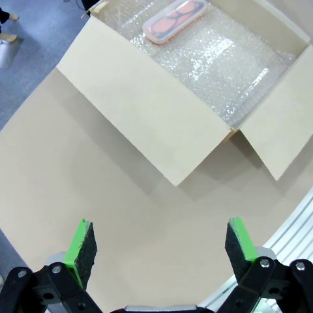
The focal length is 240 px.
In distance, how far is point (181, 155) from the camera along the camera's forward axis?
371 mm

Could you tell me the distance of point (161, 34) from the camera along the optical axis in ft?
1.497

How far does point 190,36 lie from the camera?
18.54 inches

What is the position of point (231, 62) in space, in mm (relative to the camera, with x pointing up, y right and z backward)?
(199, 158, -456)

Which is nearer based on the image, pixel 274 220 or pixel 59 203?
pixel 274 220

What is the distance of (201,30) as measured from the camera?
0.470m

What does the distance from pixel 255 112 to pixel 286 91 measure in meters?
0.079

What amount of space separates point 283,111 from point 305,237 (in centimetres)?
39.5

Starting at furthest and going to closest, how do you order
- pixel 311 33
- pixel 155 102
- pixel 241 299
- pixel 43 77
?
pixel 43 77 → pixel 311 33 → pixel 155 102 → pixel 241 299

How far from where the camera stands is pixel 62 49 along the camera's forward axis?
151.7 cm

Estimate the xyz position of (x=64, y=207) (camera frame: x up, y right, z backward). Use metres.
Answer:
(-0.104, -0.190, -0.456)

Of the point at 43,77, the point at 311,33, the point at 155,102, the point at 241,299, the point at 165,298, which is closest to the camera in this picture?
the point at 241,299

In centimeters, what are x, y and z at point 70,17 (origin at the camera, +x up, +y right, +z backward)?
(109.8, -67.4, -155.8)

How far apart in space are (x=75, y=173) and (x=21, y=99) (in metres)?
1.386

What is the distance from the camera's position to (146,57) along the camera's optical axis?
37.3 centimetres

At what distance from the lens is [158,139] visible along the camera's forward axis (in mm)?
380

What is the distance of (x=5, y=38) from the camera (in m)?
1.540

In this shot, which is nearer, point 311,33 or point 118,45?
point 118,45

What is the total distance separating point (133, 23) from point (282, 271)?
0.547 m

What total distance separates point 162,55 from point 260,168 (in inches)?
12.12

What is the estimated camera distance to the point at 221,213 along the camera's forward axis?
430mm

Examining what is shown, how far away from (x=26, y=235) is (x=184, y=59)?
516mm

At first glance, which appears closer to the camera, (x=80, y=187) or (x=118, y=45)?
(x=118, y=45)
